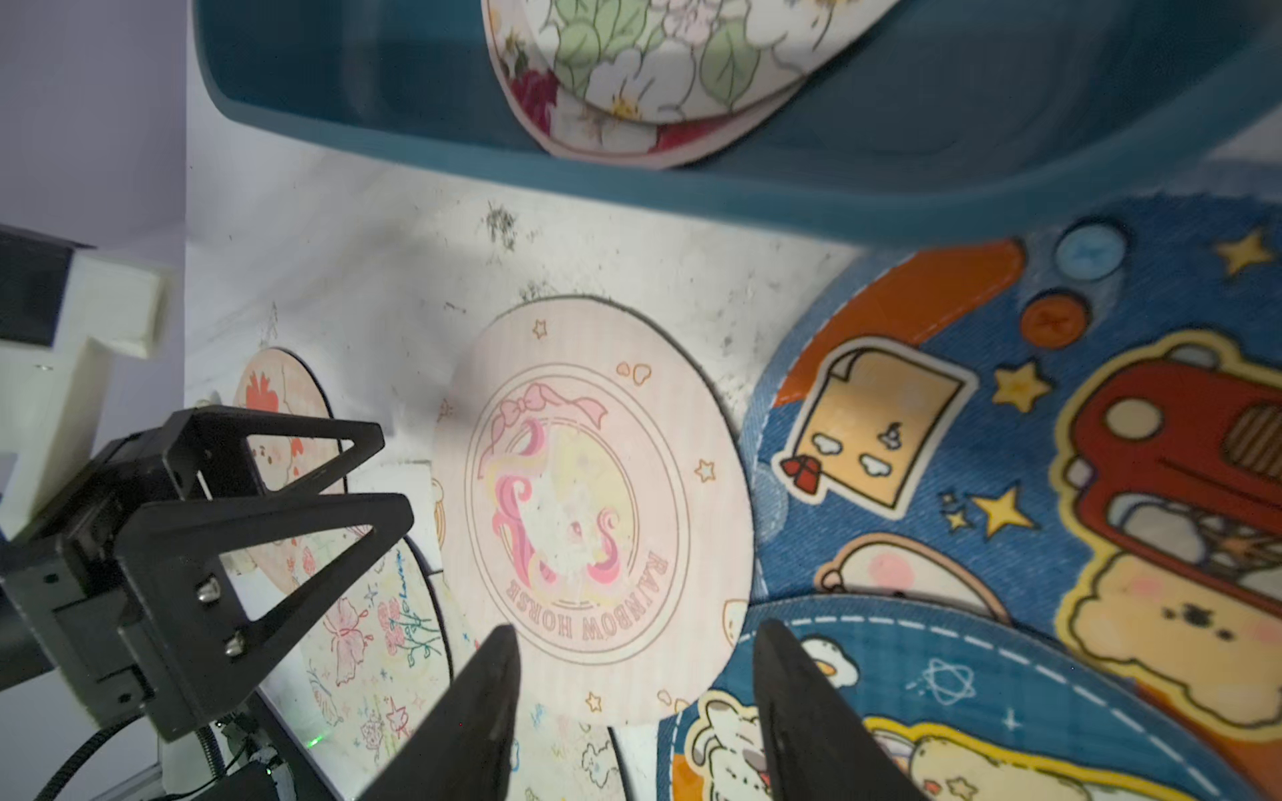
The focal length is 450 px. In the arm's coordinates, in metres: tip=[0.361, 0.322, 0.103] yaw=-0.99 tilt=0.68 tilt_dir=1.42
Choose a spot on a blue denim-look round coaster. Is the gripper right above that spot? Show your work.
Blue denim-look round coaster: at (1040, 429)
Where the gripper would land: (751, 537)
Error right in the image ≈ 0.079 m
Error up in the image ≈ 0.042 m
Image right, in the arm's axes = (cos(yaw), sin(yaw)) = (cos(-0.99), sin(-0.99)) = (0.549, -0.836)
Image up, in the arm's axes = (-sin(yaw), cos(yaw)) = (0.836, 0.549)
Move = error right * image right + error up * image up = 0.079 * (0.549, -0.836) + 0.042 * (0.836, 0.549) = (0.078, -0.043) m
Goal = tip + move = (0.361, 0.322) + (0.078, -0.043) = (0.439, 0.279) m
Distance to move = sqrt(0.078^2 + (-0.043)^2) = 0.089 m
Lined up (within 0.02 m)? 0.089 >= 0.02, so no
